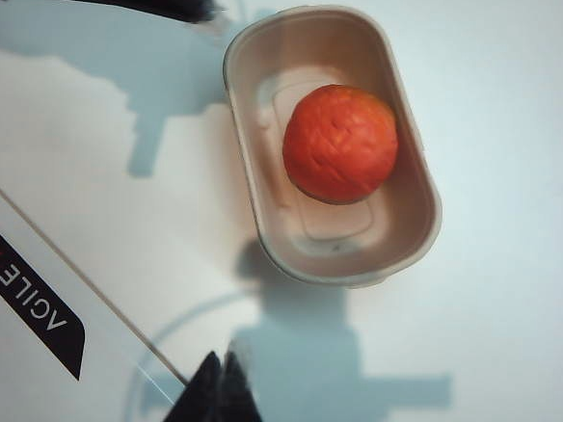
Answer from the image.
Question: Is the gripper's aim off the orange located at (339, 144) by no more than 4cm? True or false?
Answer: False.

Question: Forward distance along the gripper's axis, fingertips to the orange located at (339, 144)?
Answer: 17.3cm.

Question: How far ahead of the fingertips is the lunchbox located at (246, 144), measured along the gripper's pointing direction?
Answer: 19.6cm.

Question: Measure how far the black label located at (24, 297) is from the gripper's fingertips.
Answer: 27.1cm.

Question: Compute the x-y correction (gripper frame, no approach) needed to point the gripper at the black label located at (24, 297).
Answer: Left: 16.4cm, down: 14.5cm.

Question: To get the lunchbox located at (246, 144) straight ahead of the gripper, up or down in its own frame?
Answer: Down.

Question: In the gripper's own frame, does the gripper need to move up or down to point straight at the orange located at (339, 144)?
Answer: Down.

